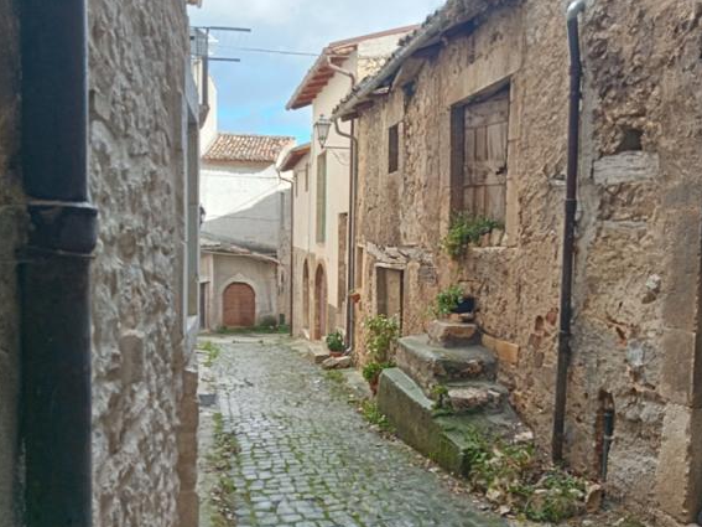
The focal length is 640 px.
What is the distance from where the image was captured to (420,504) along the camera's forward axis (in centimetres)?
471

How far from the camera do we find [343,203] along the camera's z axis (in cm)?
1431

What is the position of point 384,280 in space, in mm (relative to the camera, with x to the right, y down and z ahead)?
(563, 293, 10756)

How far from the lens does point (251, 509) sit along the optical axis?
465cm

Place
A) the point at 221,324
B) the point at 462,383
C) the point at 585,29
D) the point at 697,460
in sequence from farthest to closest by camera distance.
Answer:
the point at 221,324
the point at 462,383
the point at 585,29
the point at 697,460

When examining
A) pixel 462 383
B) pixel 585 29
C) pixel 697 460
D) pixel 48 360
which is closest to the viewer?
pixel 48 360

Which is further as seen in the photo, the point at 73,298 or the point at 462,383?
the point at 462,383

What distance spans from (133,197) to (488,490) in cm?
360

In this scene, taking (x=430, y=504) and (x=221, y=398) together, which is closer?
(x=430, y=504)

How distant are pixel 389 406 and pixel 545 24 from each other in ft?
13.9

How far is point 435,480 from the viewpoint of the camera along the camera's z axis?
5250mm

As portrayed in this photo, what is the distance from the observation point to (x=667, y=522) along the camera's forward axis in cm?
379

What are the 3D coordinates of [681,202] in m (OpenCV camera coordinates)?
(1.94, -0.36, 3.75)

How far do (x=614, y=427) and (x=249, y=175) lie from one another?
921 inches

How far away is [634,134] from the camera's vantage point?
13.9 feet

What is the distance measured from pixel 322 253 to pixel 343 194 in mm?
3038

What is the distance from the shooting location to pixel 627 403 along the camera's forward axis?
424cm

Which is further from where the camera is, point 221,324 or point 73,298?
point 221,324

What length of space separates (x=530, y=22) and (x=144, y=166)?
4.25m

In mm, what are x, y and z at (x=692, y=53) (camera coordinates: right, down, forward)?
(1937, -1186, 3643)

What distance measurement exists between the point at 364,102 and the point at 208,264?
15260mm

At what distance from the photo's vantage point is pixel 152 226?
2.75 m

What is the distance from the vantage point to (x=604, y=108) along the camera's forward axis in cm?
447
